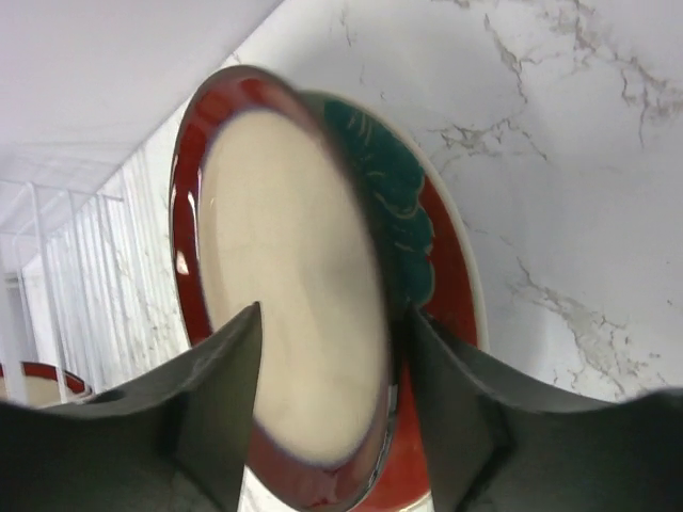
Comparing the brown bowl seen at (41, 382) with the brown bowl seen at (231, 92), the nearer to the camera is the brown bowl seen at (231, 92).
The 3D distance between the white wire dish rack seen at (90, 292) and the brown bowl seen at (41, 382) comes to 14.3 cm.
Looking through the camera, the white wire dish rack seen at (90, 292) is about 52.6 cm away.
